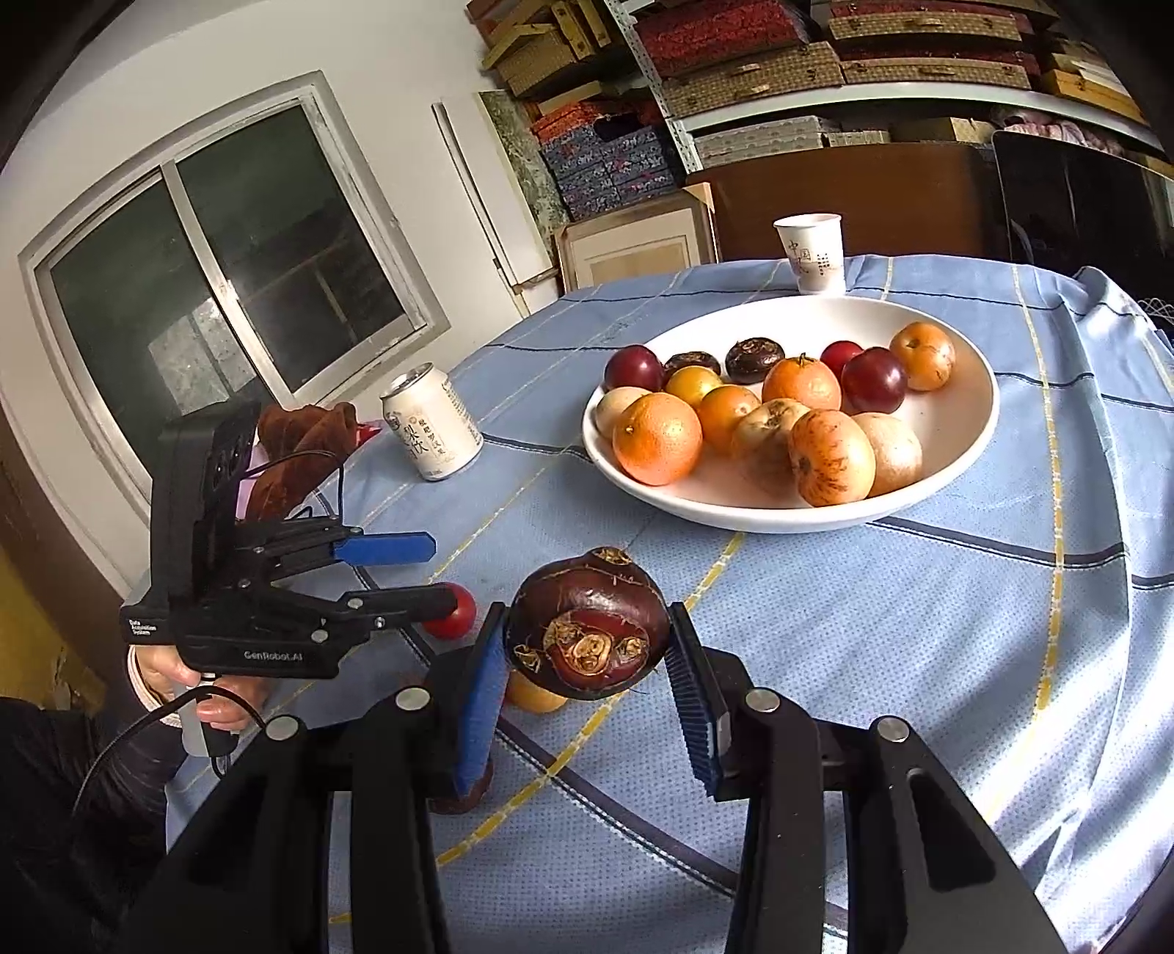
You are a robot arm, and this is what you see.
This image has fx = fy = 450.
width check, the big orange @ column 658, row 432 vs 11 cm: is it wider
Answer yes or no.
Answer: no
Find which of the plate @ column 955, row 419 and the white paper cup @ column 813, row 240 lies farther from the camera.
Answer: the white paper cup
